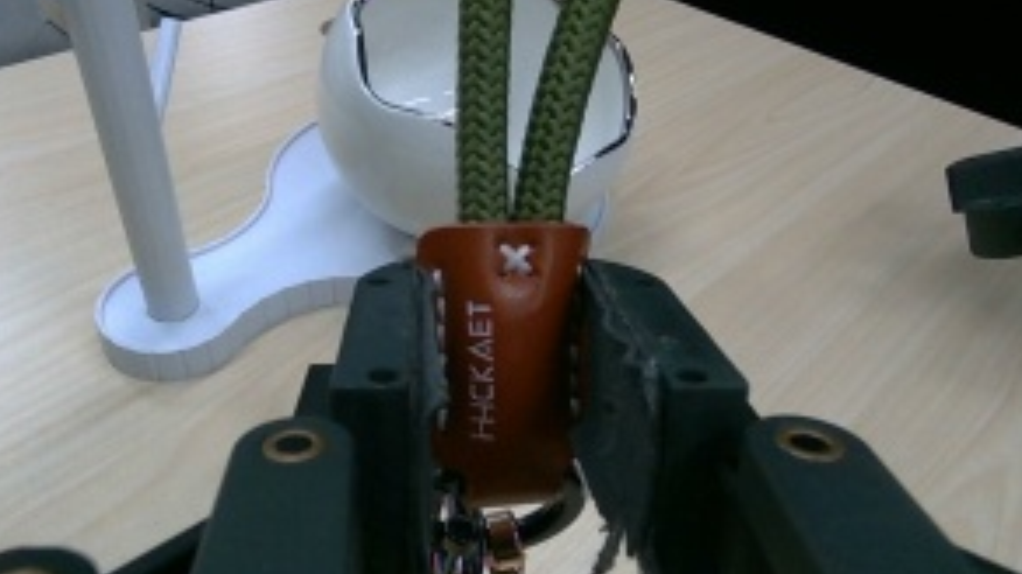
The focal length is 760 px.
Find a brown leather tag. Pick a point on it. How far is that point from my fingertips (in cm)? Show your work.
Where the fingertips would meet: pixel (509, 320), depth ≈ 11.4 cm
Brown leather tag: pixel (502, 264), depth ≈ 9.3 cm
Forward = object depth − fingertip depth = 9.3 − 11.4 = -2.1 cm
Right of the fingertips ≈ -0.3 cm
Down from the fingertips ≈ -0.8 cm
Distance = √(forward² + right² + down²) = √((-2.1)² + (-0.3)² + (-0.8)²) = 2.3 cm
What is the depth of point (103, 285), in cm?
32.5
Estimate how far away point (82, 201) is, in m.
0.37
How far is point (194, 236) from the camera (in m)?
0.35
